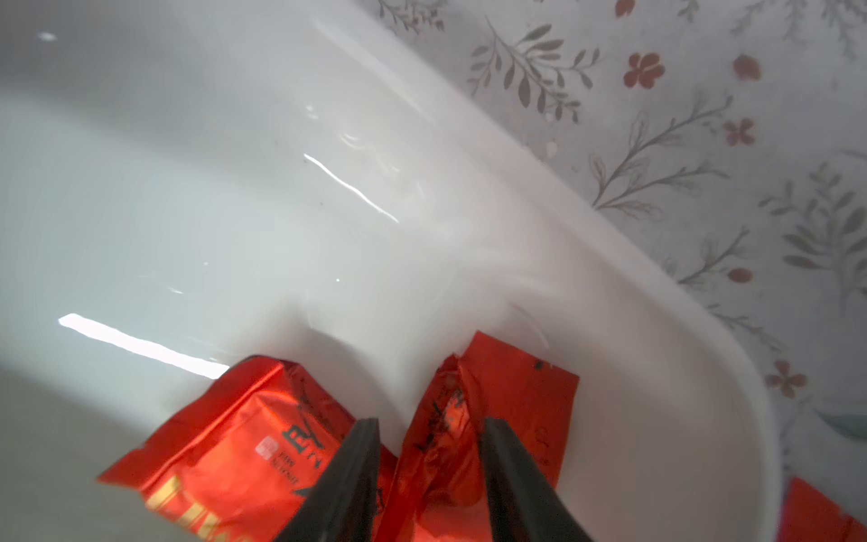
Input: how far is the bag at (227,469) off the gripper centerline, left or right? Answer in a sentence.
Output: To be in line with the bag at (227,469), the fingertips should slide 63 mm left.
